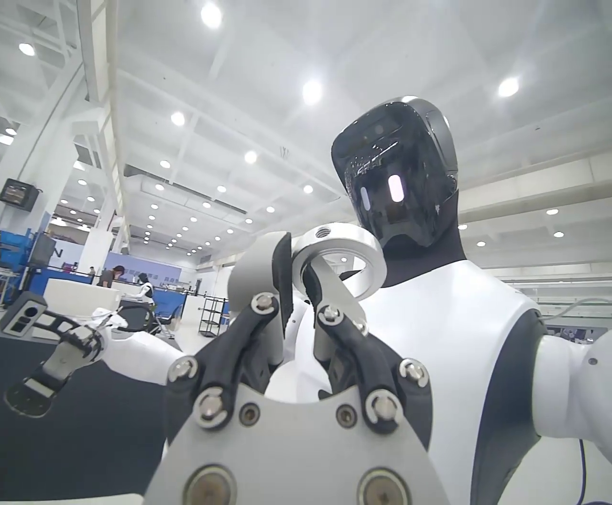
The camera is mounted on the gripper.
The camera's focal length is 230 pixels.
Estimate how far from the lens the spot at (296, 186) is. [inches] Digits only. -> 235.1
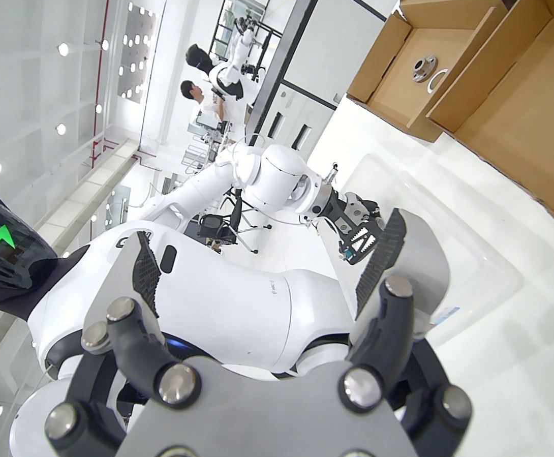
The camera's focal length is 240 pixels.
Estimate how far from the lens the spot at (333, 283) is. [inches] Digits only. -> 23.8
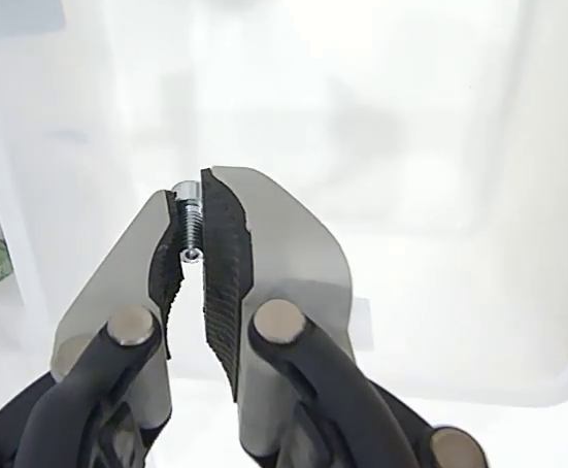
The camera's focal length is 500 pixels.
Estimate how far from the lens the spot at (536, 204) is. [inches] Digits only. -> 9.9
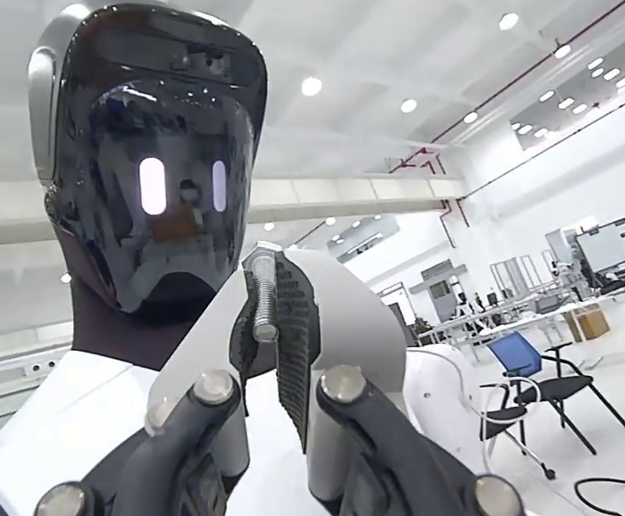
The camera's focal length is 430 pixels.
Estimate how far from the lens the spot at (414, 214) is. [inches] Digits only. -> 275.9
